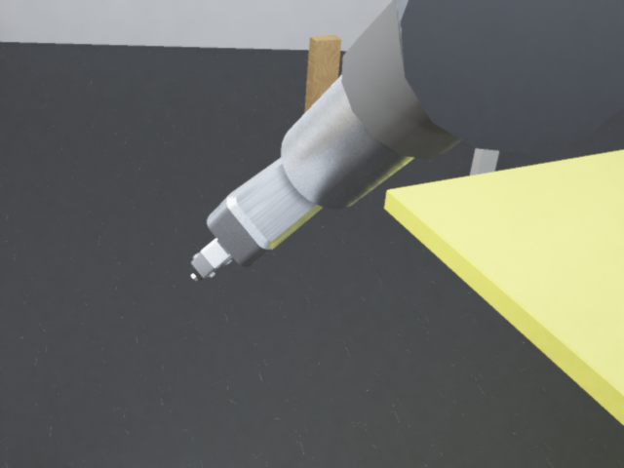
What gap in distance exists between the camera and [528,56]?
0.236m

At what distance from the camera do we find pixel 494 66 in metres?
0.238

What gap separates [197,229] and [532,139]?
1723mm

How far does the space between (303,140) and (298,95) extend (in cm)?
262.4

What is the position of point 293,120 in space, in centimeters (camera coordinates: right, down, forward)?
(-7.0, -44.2, 267.0)

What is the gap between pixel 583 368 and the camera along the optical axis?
634mm

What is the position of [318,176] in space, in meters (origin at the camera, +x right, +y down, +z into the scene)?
(0.003, -0.029, 0.352)

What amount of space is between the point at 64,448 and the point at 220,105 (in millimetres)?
1756

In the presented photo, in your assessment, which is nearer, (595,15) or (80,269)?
(595,15)

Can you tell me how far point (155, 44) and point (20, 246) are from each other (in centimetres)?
184.5

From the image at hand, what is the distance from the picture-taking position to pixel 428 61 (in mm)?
239

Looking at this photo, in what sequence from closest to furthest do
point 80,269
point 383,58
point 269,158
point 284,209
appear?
1. point 383,58
2. point 284,209
3. point 80,269
4. point 269,158

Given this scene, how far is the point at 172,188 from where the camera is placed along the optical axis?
2123 mm

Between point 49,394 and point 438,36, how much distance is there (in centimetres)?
131.3

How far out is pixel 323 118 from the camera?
0.336 meters

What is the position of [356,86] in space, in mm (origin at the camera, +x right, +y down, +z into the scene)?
(20, -65, 302)

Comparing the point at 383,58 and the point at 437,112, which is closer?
the point at 437,112

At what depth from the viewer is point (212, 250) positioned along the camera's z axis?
0.385 meters

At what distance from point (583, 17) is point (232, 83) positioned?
2851 millimetres

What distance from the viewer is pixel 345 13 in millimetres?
3423

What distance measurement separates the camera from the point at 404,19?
0.232 m

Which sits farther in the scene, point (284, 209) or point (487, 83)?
point (284, 209)

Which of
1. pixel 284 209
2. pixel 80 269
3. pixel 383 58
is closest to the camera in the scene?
pixel 383 58
